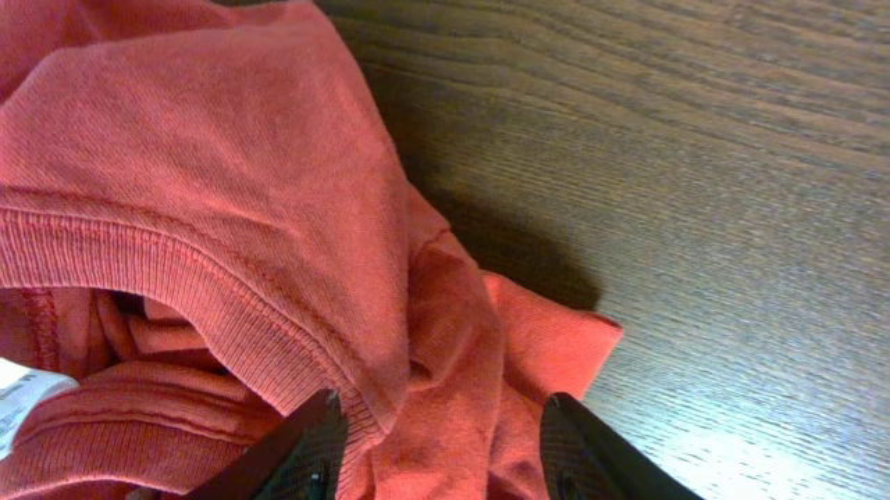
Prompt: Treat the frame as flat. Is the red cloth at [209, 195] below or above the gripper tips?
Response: above

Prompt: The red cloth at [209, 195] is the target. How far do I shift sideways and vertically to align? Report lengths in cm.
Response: left: 5.0 cm / up: 4.1 cm

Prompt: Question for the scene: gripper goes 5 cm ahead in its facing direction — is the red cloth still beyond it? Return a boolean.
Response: false

